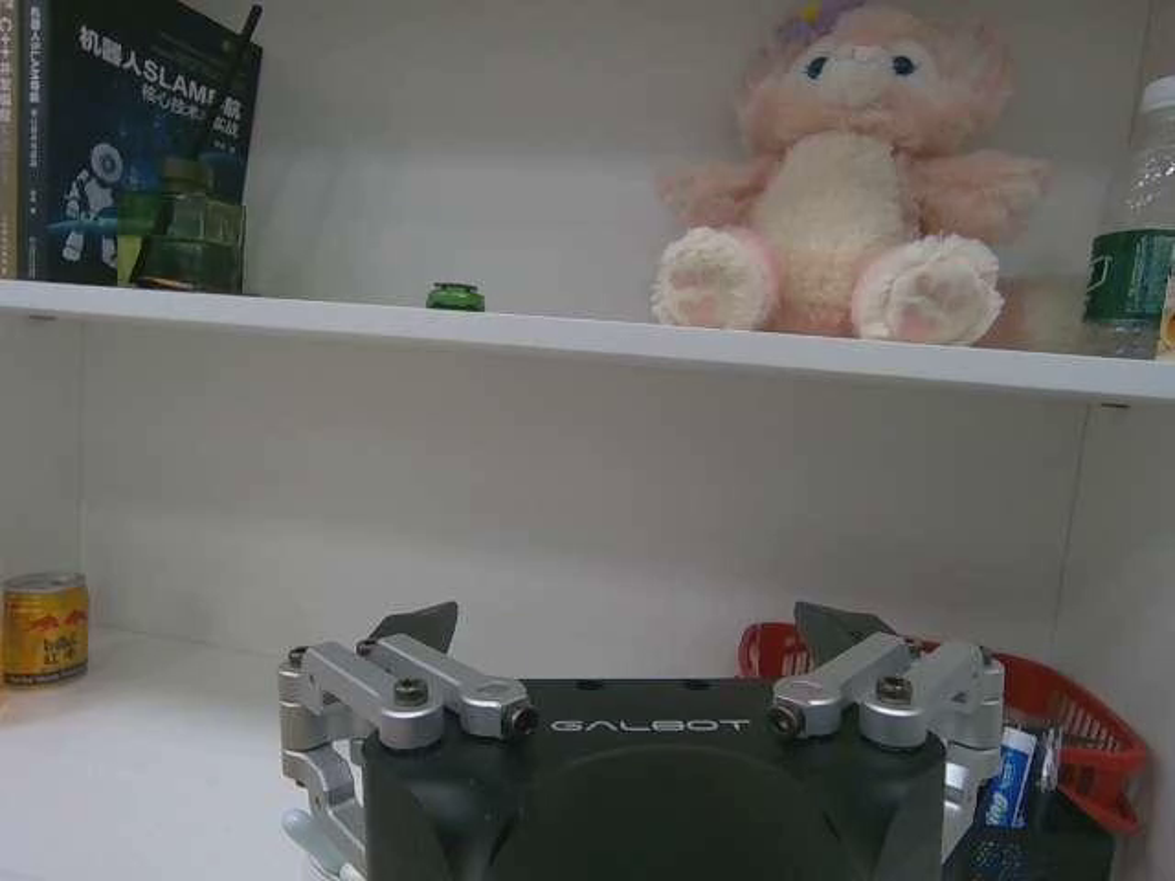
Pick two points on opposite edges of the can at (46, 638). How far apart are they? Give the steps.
Real size ~ 9.6 cm
Opposite edges: (46, 573), (46, 683)
Size in pixels = 683 - 573 = 110 px
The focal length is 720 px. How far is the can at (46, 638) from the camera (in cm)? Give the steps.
Distance = focal length * real size / size in pixels = 720 * 9.6 / 110 = 62.8 cm
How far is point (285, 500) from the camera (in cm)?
72.0
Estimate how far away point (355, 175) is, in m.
0.679
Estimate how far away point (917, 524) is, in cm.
60.4
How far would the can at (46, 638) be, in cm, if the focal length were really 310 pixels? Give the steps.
Distance = focal length * real size / size in pixels = 310 * 9.6 / 110 = 27.1 cm
